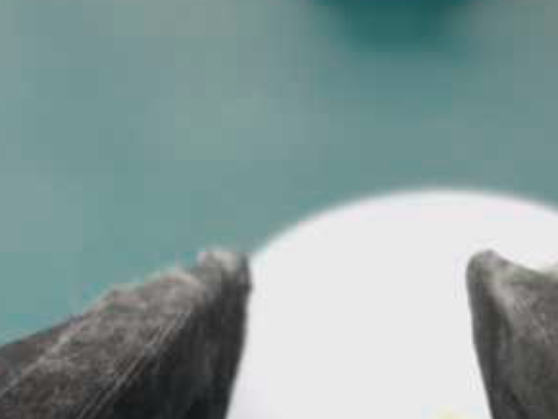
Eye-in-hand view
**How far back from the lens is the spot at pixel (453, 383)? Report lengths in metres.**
0.442 metres.

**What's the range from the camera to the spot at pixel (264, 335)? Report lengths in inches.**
I'd estimate 16.5 inches.

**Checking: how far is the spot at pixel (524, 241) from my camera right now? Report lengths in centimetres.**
The spot at pixel (524, 241) sits about 45.6 centimetres away.

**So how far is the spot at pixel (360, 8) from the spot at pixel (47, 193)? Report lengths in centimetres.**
My estimate is 22.3 centimetres.

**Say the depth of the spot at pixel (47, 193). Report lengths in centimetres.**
Maybe 57.6 centimetres.

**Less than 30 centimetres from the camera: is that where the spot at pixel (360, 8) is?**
No.

